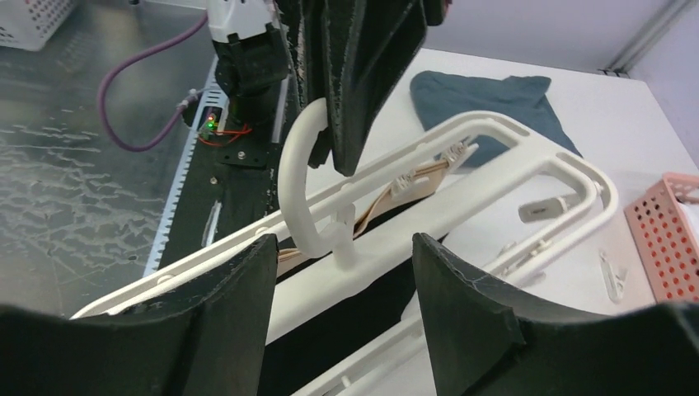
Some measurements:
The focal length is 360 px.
What's the range from the camera to pixel (18, 59)? -> 0.538 m
What's the range from the camera to pixel (165, 168)? -> 0.479 m
What's the range from the camera to pixel (180, 115)? -> 0.531 m
